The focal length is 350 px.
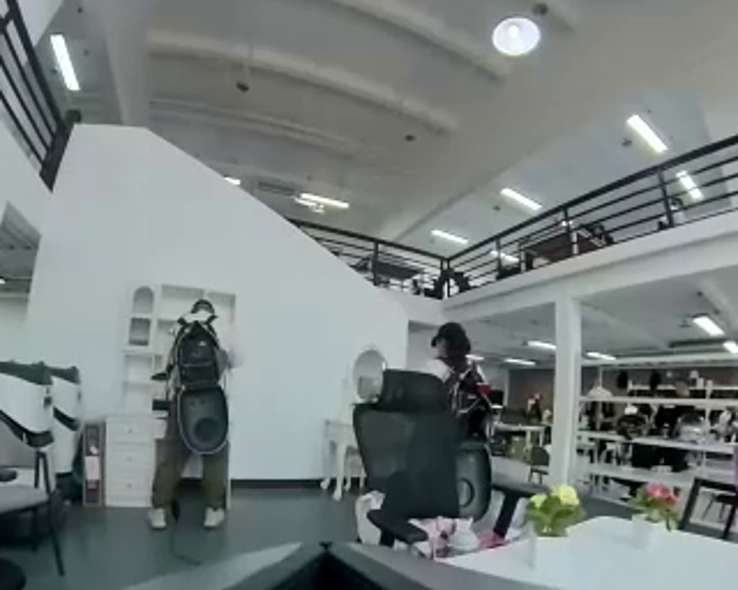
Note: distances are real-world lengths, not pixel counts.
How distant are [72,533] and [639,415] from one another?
535.1 centimetres

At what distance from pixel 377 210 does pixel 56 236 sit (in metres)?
7.488

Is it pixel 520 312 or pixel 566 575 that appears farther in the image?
pixel 520 312

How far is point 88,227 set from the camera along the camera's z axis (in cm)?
276.2

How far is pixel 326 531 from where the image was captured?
7.090 ft

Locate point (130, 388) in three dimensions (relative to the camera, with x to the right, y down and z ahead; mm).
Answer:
(-2084, 740, 2545)

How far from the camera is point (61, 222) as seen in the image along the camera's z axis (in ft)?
8.743

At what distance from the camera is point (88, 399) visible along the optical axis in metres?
2.355

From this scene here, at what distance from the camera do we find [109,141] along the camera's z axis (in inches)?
120.38

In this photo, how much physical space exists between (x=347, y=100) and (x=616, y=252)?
5085mm

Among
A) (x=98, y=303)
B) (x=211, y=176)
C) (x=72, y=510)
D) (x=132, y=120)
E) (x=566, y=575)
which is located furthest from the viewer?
(x=132, y=120)

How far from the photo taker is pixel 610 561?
0.491m

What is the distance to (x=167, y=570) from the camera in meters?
1.273

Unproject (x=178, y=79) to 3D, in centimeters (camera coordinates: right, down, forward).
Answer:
(-317.2, -398.9, 541.1)

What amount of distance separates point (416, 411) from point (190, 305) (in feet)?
8.050

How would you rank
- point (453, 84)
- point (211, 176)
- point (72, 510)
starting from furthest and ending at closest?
point (453, 84), point (211, 176), point (72, 510)

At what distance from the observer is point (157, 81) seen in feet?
17.537

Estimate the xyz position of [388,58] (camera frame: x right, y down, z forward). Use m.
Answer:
(0.397, -4.007, 5.626)

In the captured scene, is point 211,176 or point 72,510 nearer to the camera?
point 72,510

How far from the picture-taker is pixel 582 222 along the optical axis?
4.759 meters

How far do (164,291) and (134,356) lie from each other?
2.131ft

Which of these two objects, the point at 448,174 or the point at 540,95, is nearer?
the point at 540,95

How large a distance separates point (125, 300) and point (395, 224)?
22.247ft
